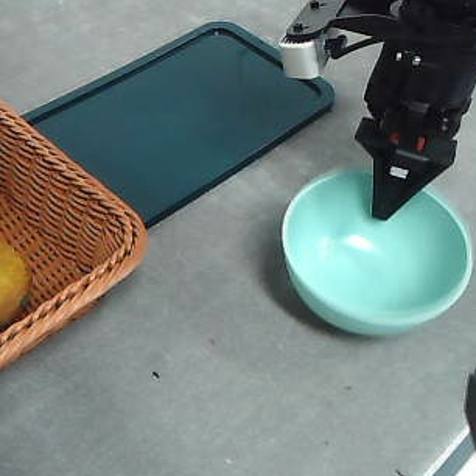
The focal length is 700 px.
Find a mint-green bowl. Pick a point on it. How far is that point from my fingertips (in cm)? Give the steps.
Where the fingertips would meet: pixel (216, 393), depth ≈ 12.3 cm
Mint-green bowl: pixel (378, 271), depth ≈ 49.9 cm
Ahead = object depth − fingertip depth = 49.9 − 12.3 = 37.6 cm
Right of the fingertips ≈ 11.7 cm
Down from the fingertips ≈ 0.4 cm
Straight-line distance = √(ahead² + right² + down²) = √(37.6² + 11.7² + 0.4²) = 39.4 cm
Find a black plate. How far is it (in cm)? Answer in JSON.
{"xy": [168, 122], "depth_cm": 60.4}
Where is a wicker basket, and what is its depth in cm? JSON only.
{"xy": [67, 215], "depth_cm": 48.4}
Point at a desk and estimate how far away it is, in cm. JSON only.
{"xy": [215, 425], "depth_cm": 42.4}
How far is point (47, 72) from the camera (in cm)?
65.2
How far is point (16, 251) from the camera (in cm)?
45.1
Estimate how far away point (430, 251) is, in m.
0.489
